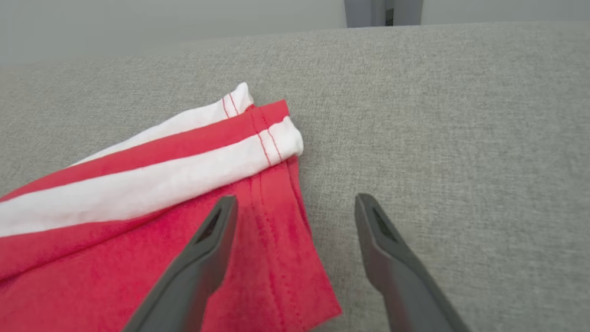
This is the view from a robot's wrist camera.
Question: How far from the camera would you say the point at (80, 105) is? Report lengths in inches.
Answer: Approx. 8.6 inches

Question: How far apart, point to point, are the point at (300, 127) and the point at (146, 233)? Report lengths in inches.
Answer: Approx. 3.5 inches

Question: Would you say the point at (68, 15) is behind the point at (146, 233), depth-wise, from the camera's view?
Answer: Yes

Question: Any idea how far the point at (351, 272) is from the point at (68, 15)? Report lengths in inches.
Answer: Approx. 28.1 inches

